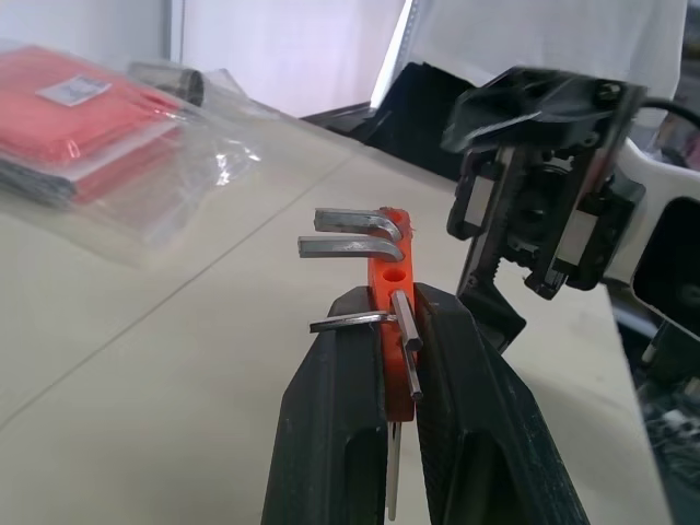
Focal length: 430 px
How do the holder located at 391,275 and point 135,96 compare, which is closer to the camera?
The holder located at 391,275.
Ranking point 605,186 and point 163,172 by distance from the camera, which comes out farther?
Point 163,172.
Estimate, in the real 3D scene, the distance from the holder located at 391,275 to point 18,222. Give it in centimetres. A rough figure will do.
37 cm.
